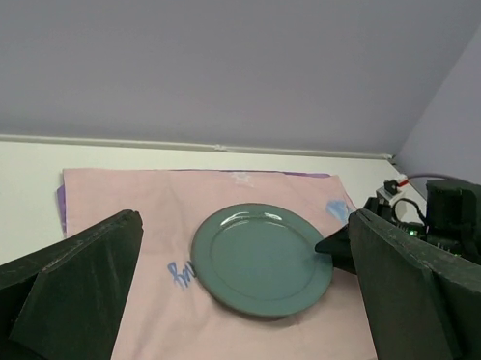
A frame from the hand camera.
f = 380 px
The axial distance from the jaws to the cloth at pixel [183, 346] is 4 centimeters.
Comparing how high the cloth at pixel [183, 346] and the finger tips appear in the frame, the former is lower.
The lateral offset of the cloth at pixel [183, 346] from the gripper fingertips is 9 centimeters to the left.
